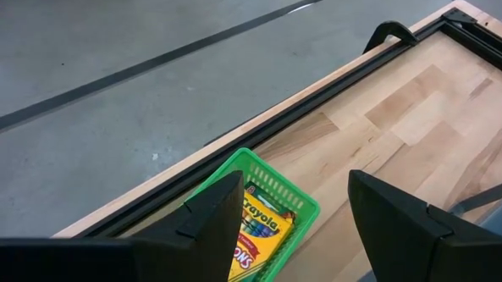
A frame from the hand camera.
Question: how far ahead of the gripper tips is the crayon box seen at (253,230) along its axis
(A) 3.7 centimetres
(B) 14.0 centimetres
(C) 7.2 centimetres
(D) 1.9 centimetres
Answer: (B)

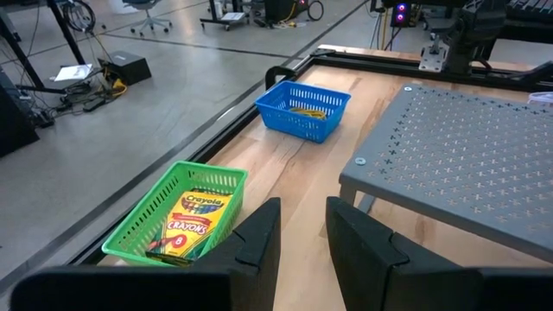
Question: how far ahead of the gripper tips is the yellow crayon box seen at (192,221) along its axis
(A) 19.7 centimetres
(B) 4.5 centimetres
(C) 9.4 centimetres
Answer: (A)

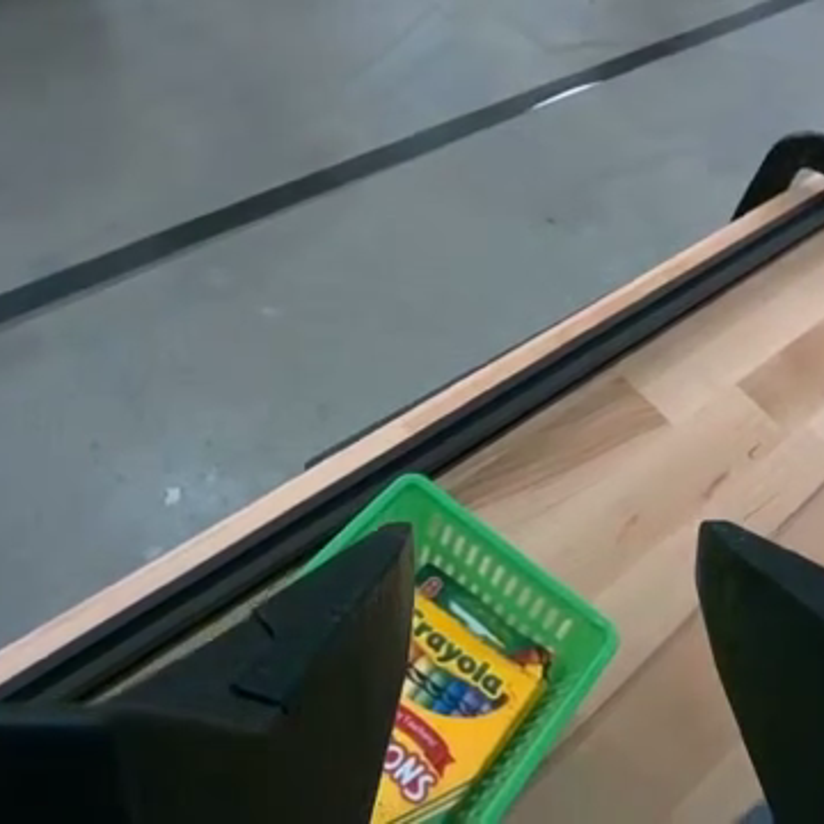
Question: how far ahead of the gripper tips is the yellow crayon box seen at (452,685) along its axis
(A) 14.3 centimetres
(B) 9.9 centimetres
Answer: (A)

